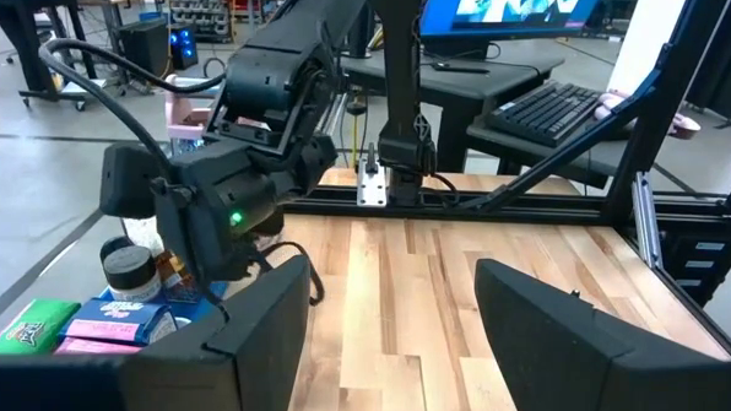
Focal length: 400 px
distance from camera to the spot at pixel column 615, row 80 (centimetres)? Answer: About 371.6 centimetres.
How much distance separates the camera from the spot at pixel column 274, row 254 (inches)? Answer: The spot at pixel column 274, row 254 sits about 22.9 inches away.
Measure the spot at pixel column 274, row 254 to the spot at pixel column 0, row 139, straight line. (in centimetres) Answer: I'd say 339.1 centimetres.
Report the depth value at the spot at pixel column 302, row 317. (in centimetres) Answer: 9.5 centimetres, roughly.
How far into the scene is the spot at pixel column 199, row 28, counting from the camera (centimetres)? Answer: Estimated at 476.3 centimetres.
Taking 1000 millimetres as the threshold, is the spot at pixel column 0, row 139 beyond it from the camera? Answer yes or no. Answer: Yes.
